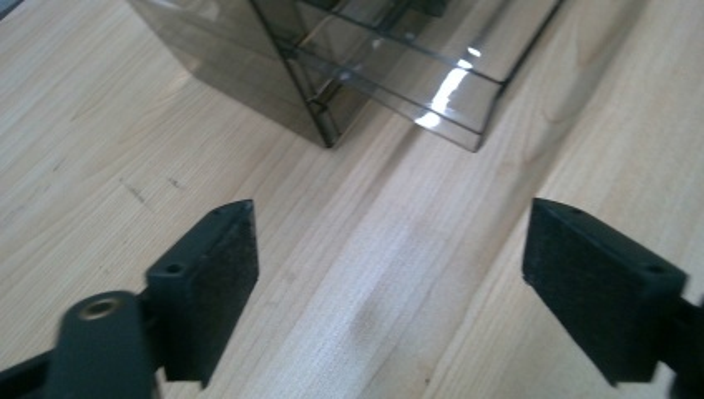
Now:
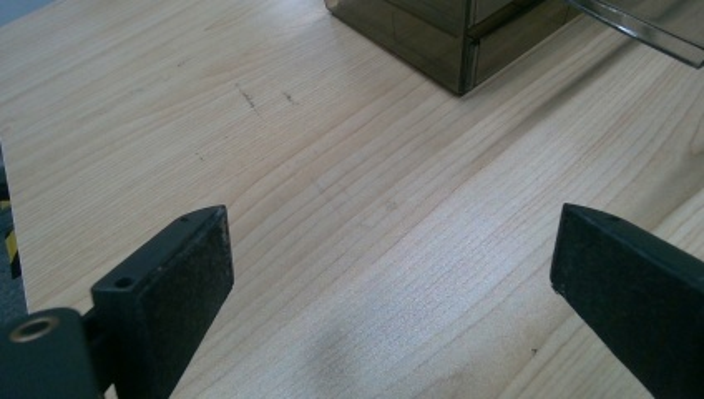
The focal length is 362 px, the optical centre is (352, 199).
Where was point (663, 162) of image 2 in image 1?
[505, 175]
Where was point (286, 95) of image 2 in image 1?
[172, 181]
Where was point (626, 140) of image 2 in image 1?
[475, 160]
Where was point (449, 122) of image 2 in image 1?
[325, 176]
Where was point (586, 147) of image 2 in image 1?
[444, 175]
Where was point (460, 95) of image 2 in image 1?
[329, 147]
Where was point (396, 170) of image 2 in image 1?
[288, 239]
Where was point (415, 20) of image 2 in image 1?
[266, 93]
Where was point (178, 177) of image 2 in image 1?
hidden
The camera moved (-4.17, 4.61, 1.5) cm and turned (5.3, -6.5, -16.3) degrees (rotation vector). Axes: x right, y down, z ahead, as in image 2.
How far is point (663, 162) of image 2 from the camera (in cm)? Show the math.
Same point in image 1: (505, 175)
Lens distortion: small
With the camera's turn undone = (505, 175) rotated by (-5.3, 6.5, 16.3) degrees = (552, 260)
Shift in x = 552 − 663 = -111 px
Pixels from centre = 552 − 352 = 200 px
Depth = (focal length × move right − pixels from centre × move ahead) / shift = (362 × (-4.17) − 200 × 1.5) / (-111) = (-1509.54 − 300) / (-111) = -1809.54 / (-111) = 16.3 cm
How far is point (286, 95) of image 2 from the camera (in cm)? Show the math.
Same point in image 1: (172, 181)
Lens distortion: small
With the camera's turn undone = (172, 181) rotated by (-5.3, 6.5, 16.3) degrees = (228, 173)
Shift in y = 173 − 95 = 78 px
Pixels from centre = 173 − 199 = -26 px
Depth = (focal length × move down − pixels from centre × move ahead) / shift = (362 × 4.61 − (-26) × 1.5) / 78 = (1668.82 − (-39)) / 78 = 1707.82 / 78 = 21.9 cm
